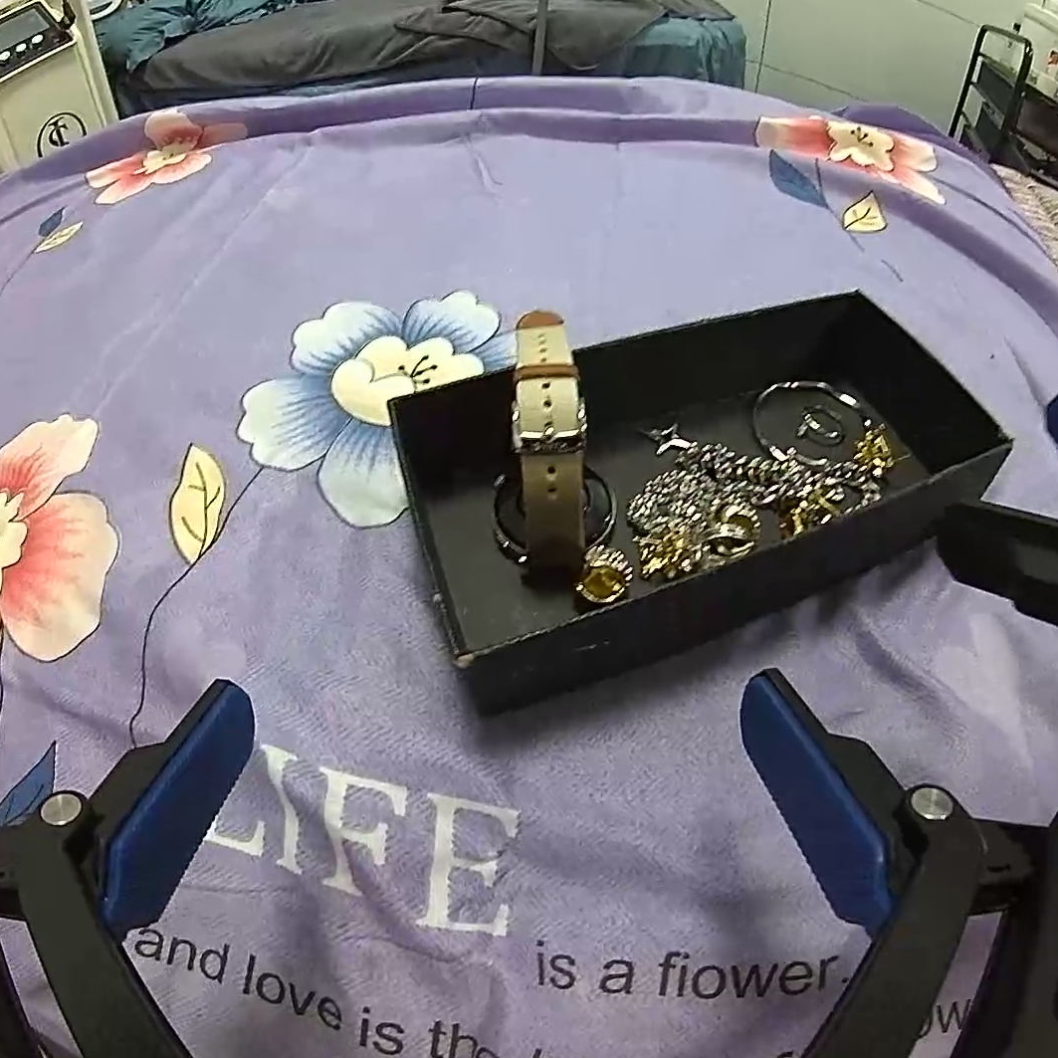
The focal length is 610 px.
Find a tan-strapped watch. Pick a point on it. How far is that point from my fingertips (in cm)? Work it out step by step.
Where the fingertips would meet: at (496, 666), depth: about 13.1 cm
Tan-strapped watch: at (550, 414), depth: about 16.0 cm
Forward = object depth - fingertip depth = 16.0 - 13.1 = 2.9 cm
Right of the fingertips: about 1.4 cm
Down from the fingertips: about -5.9 cm
Straight-line distance = sqrt(forward^2 + right^2 + down^2) = sqrt(2.9^2 + 1.4^2 + (-5.9)^2) = 6.7 cm
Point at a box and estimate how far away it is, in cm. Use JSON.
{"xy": [524, 643], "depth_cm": 13.5}
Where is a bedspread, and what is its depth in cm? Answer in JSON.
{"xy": [98, 477], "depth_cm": 22.5}
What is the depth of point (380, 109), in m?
0.42
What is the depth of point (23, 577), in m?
0.19
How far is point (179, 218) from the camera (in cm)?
37.3
